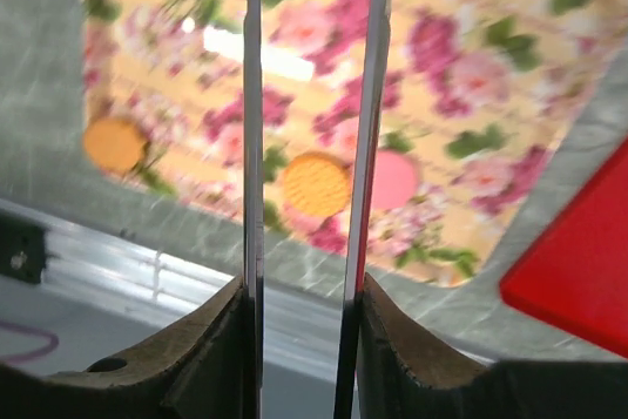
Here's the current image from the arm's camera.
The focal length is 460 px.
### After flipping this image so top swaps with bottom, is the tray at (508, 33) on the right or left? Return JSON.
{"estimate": "right"}

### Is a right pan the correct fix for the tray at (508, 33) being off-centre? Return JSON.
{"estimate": "yes"}

